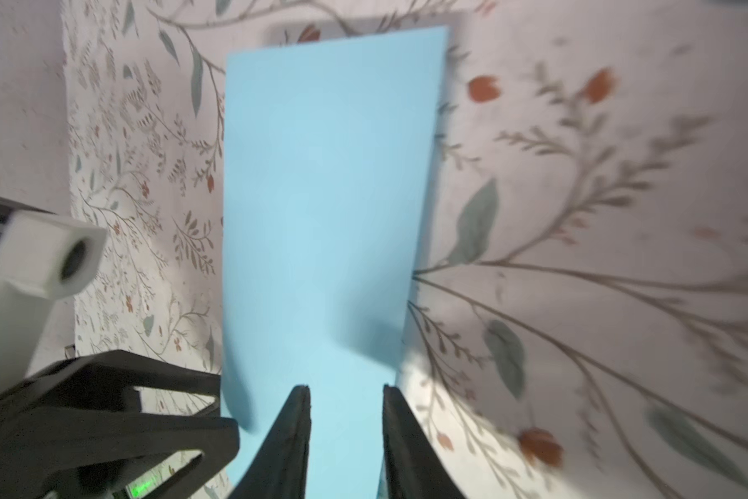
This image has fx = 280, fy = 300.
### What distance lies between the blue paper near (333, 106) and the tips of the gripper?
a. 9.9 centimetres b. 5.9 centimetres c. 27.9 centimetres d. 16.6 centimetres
a

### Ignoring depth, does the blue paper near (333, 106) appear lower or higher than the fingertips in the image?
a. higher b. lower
a

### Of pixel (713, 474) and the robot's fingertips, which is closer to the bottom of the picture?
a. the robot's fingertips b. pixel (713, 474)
b

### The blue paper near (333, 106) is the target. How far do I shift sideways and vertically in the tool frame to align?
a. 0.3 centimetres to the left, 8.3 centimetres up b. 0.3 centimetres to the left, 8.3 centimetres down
a

